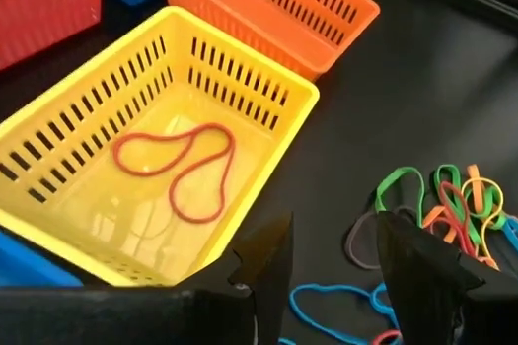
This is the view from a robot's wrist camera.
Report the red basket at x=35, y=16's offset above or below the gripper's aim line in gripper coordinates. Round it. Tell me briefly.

It's 3 inches up in the gripper's frame.

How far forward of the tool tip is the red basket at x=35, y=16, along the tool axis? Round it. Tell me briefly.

5 inches or so.

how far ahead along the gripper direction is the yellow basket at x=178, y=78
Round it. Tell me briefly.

6 inches ahead.

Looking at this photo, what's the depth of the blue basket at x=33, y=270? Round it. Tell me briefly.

It's about 5 inches away.

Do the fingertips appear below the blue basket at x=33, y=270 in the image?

No.

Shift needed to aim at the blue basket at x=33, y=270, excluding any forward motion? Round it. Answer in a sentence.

The move is 5 inches to the left and 1 inch down.

